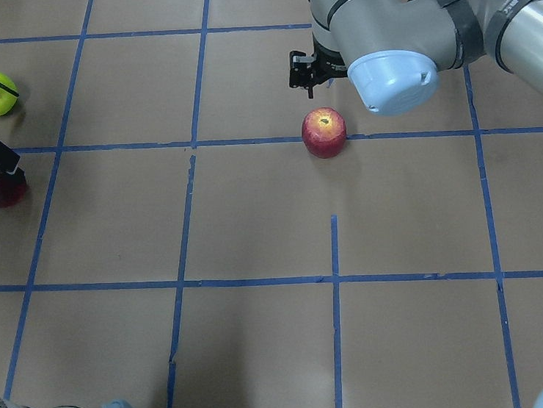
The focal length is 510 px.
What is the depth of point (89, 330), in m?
0.773
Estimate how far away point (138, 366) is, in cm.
74.8
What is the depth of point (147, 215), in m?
0.845
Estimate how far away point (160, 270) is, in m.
0.804
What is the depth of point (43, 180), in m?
0.876
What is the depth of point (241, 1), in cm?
101.4
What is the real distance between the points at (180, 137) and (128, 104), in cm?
12.7
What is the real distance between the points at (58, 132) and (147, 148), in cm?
16.8
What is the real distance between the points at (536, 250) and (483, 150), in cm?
17.9
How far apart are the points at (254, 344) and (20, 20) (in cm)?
79.6
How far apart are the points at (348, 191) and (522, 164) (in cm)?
28.9
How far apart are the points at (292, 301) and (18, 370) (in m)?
0.413
